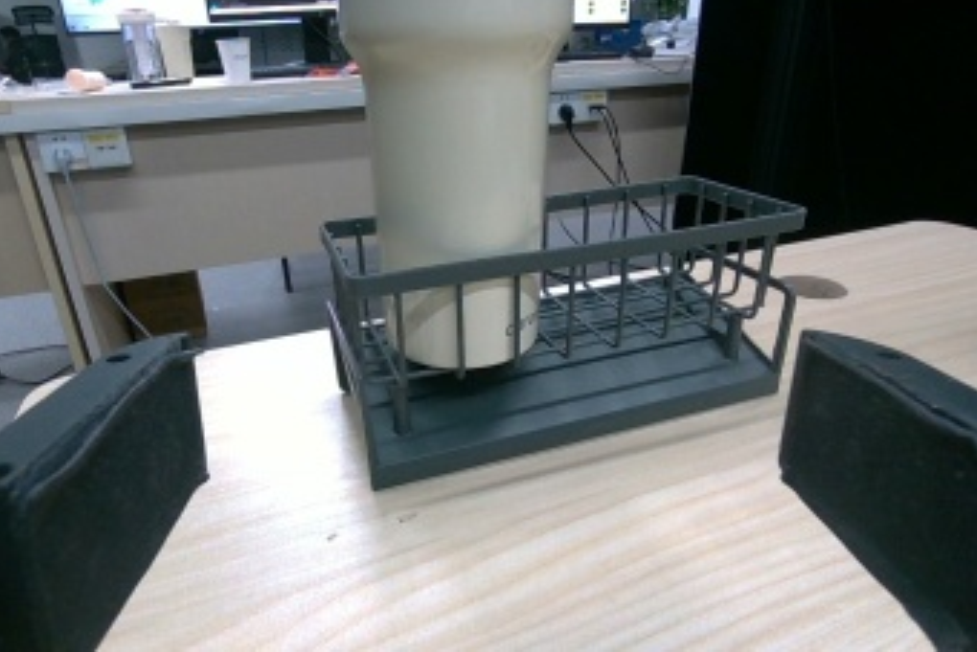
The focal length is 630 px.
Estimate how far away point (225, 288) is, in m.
2.301
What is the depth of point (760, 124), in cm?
142.0
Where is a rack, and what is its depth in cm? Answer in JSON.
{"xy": [642, 357], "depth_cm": 34.4}
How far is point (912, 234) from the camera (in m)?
0.595
